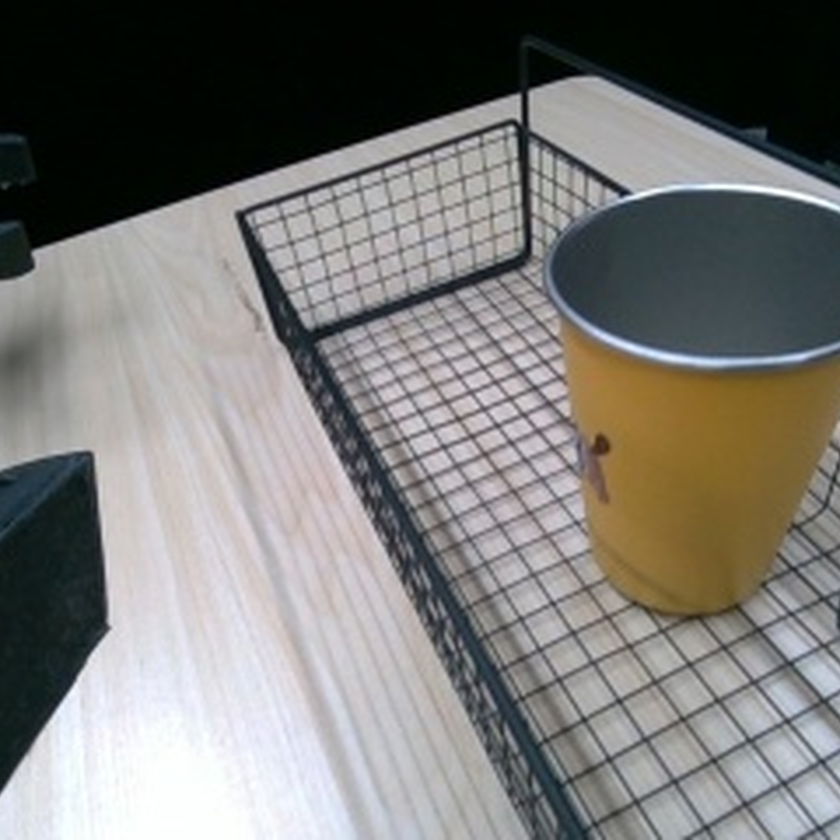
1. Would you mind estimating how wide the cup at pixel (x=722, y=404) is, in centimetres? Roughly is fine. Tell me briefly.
Something like 8 cm.
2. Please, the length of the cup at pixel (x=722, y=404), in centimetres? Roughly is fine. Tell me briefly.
It comes to about 12 cm.
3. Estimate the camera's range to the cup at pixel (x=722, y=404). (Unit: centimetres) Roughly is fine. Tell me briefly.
It's about 17 cm away.
